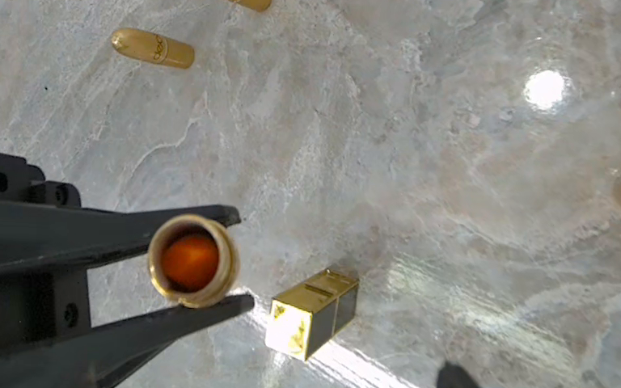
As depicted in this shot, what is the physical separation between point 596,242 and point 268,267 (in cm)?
19.3

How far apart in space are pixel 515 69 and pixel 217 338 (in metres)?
0.26

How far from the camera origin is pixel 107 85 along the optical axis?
42.3 centimetres

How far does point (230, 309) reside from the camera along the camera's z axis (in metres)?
0.17

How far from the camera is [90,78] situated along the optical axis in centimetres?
43.0

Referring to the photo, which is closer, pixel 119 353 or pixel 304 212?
pixel 119 353

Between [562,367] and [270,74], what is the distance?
22.9cm

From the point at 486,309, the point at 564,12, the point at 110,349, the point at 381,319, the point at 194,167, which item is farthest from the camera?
the point at 194,167

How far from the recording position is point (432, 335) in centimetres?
33.8

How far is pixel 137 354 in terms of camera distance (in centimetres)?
16.2

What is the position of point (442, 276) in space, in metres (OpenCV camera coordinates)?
(0.074, 0.041, 0.332)

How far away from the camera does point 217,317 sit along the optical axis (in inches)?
6.70

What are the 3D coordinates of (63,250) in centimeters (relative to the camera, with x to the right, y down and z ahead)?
(-7.0, 1.4, 15.4)

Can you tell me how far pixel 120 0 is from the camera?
0.41 metres

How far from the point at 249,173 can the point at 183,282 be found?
0.23 metres

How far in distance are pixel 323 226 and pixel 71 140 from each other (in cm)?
23.1

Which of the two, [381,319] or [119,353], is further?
[381,319]

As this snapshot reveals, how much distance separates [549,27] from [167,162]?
27.0cm

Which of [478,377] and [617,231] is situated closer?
[617,231]

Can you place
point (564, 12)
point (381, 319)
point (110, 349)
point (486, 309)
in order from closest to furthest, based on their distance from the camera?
point (110, 349)
point (564, 12)
point (486, 309)
point (381, 319)

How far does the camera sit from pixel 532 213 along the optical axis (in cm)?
31.1

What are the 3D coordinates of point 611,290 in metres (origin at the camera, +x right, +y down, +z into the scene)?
(0.151, 0.042, 0.301)

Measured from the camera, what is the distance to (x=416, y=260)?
338 mm
